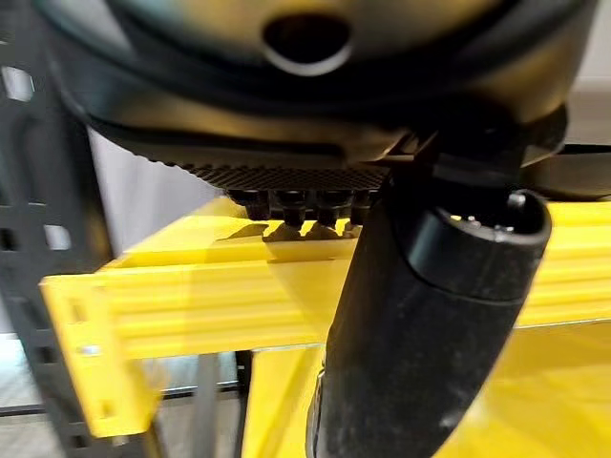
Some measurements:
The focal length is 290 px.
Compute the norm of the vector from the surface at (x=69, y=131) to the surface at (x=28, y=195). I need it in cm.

About 4.3 cm, straight-line.

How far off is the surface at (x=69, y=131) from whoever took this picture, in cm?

14.4 cm.

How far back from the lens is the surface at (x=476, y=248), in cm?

Roughly 5.5 cm.

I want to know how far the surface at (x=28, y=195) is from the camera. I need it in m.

That's 0.152 m.

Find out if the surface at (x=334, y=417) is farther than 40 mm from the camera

Yep

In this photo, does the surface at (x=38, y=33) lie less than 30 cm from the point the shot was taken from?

Yep

